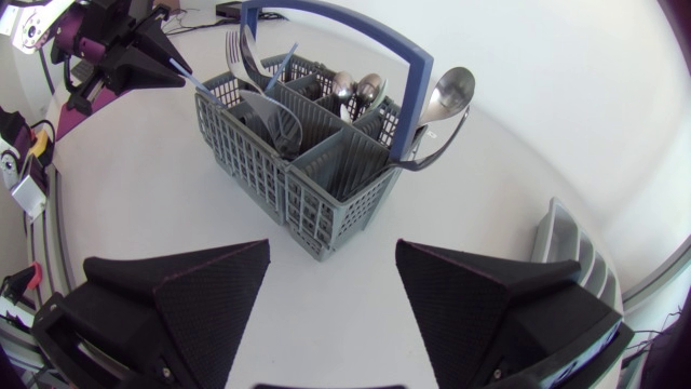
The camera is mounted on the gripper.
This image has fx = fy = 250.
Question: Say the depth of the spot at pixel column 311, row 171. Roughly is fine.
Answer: 21 cm

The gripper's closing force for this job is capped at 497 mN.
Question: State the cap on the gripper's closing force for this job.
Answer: 497 mN

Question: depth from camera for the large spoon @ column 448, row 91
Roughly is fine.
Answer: 22 cm

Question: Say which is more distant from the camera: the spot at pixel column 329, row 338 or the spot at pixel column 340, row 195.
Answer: the spot at pixel column 340, row 195

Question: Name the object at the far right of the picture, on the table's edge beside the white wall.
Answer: a grey compartmented tray

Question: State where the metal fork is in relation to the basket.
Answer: The metal fork is in the basket.

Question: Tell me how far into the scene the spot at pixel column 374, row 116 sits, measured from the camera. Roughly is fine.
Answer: 26 cm

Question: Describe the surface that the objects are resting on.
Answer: They are resting on a smooth white tabletop.

